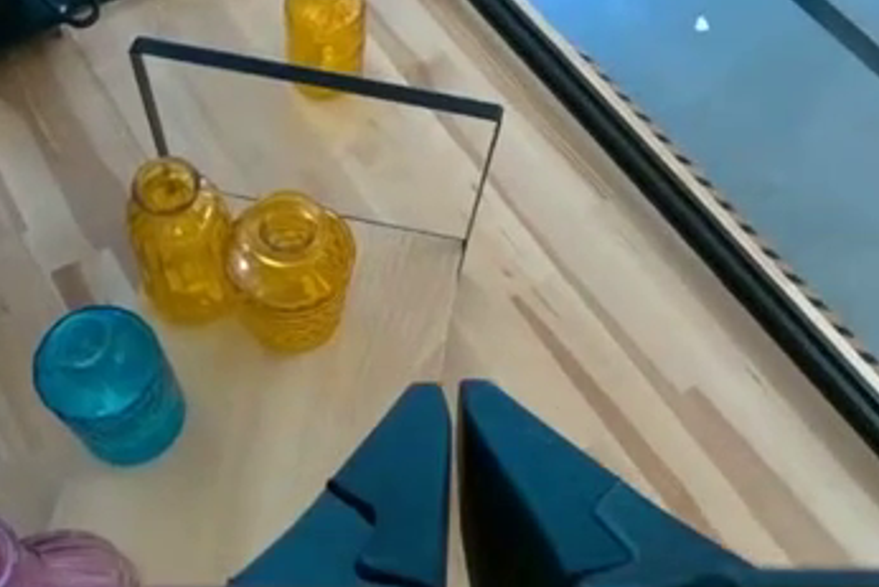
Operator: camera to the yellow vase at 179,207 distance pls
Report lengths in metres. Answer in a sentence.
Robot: Relative to the camera, the yellow vase at 179,207 sits at a depth of 0.430 m.
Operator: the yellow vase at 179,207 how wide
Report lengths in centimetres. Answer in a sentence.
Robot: Side to side, the width of the yellow vase at 179,207 is about 5.0 cm.
